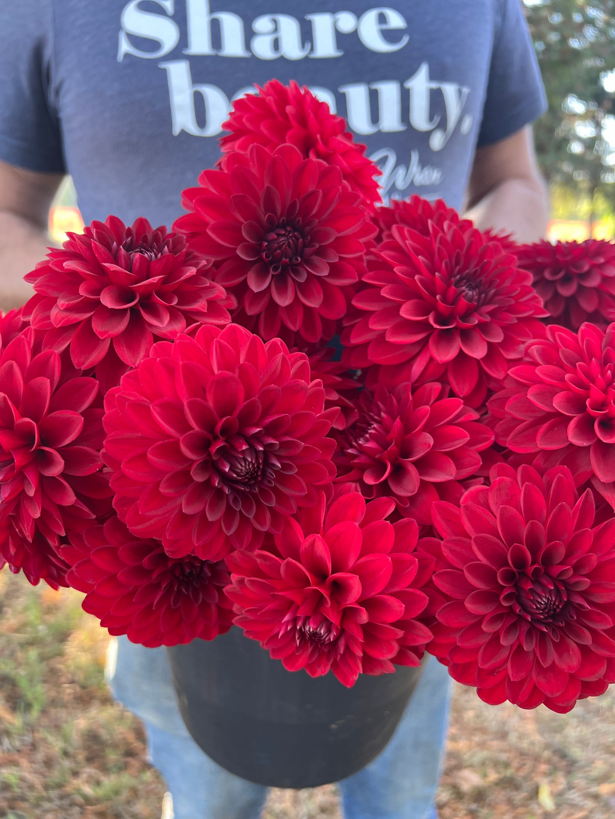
Of the dark red flower center located at (x=283, y=246) and the scarlet dahlia bloom located at (x=217, y=440), the shallower in depth is the scarlet dahlia bloom.
In reality, the scarlet dahlia bloom located at (x=217, y=440) is 13 cm wide.
The dark red flower center located at (x=283, y=246) is roughly 3 cm across.
